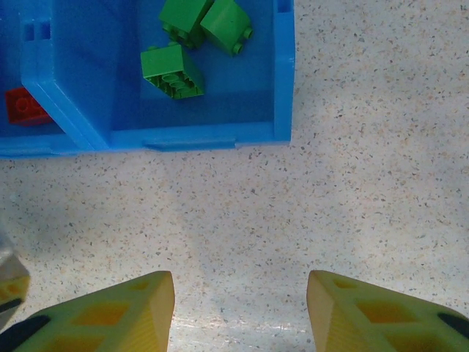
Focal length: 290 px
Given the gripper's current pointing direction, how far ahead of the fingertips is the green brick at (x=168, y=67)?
149 millimetres
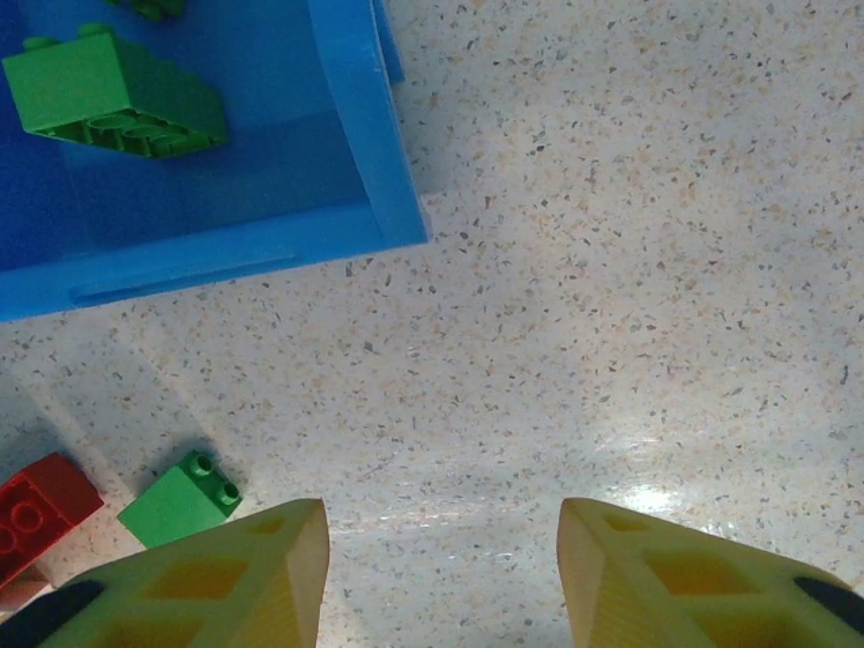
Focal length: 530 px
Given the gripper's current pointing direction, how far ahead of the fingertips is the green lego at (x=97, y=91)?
84 millimetres
